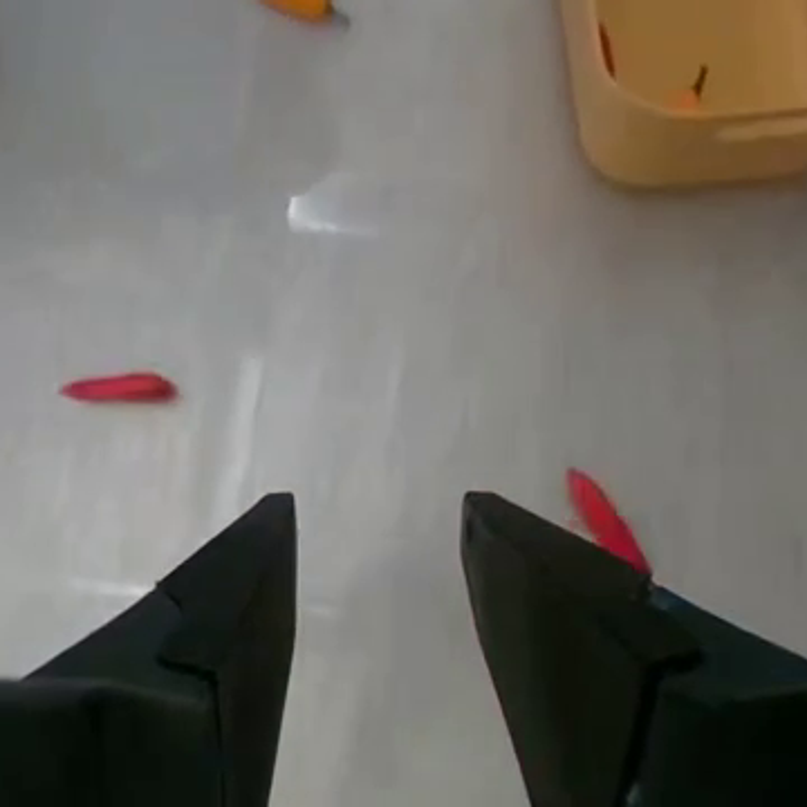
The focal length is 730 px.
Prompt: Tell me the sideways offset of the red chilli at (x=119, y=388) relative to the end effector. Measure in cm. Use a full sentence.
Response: Taken left-right from the claw, the red chilli at (x=119, y=388) is located 10.4 centimeters left.

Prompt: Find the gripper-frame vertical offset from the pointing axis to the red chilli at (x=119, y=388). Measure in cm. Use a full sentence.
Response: The gripper's vertical error to the red chilli at (x=119, y=388), expressed in its own frame, is 5.6 centimeters down.

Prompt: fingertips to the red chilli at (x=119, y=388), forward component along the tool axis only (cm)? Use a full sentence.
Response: The forward distance from the fingertips along the gripper's pointing direction to the red chilli at (x=119, y=388) is 23.9 centimeters.

